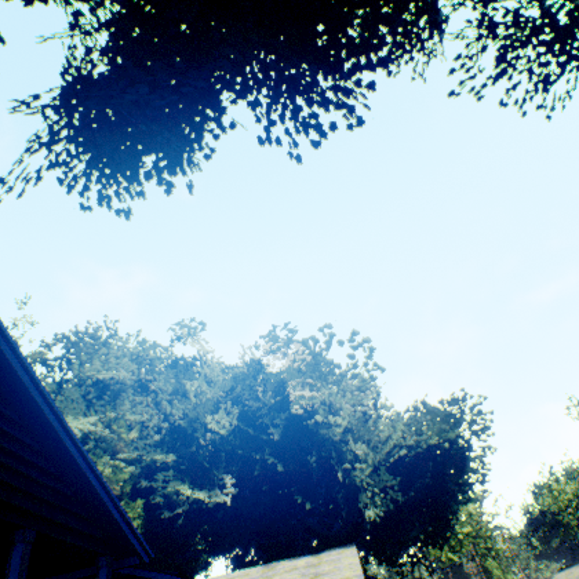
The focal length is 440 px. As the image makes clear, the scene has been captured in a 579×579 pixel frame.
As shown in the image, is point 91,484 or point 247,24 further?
point 247,24

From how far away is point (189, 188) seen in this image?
37.5 feet

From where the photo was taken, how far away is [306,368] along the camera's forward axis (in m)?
29.5

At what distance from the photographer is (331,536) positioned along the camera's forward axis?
29510 mm

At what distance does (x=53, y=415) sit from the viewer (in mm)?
6760

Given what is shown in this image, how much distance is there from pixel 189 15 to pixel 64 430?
12828 millimetres

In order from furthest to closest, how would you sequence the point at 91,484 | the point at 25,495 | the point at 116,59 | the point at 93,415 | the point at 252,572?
the point at 93,415
the point at 252,572
the point at 116,59
the point at 91,484
the point at 25,495

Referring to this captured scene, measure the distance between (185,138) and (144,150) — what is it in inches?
78.6

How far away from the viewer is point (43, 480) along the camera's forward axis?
6932 millimetres

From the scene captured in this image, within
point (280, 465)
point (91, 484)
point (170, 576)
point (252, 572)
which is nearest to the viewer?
point (91, 484)

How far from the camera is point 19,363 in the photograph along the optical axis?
20.6 ft

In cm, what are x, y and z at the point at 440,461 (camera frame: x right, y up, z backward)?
(872, -997, -2594)

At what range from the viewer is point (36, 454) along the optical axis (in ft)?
22.7

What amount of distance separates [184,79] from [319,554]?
23.2m

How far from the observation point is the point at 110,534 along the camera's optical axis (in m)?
8.22

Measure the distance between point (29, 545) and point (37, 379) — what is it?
2.38 m

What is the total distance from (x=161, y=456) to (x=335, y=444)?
1176 cm

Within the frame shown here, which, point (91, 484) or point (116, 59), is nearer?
point (91, 484)

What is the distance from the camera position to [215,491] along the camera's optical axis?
84.3 feet

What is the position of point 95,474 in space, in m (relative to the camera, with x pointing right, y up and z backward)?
(-3.36, -3.19, -7.47)

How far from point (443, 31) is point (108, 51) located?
36.7 ft

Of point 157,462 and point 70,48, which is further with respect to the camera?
point 157,462

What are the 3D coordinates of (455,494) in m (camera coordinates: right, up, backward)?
(9.86, -12.22, -26.67)
